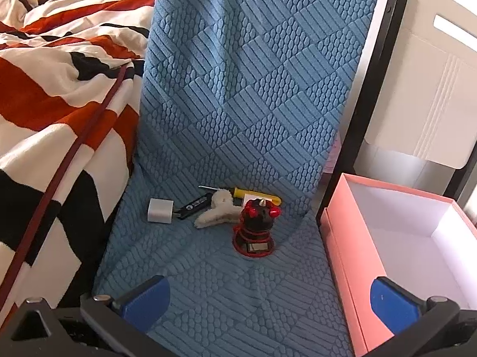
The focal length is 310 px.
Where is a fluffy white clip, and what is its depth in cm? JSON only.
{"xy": [217, 208], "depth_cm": 54.0}
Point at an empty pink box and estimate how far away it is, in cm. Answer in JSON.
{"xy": [429, 237], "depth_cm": 69.4}
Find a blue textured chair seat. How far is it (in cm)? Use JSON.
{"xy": [230, 291], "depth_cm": 44.6}
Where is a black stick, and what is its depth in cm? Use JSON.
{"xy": [194, 207], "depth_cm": 55.9}
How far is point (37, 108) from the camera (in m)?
0.353
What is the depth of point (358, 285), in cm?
44.0
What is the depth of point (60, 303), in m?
0.303
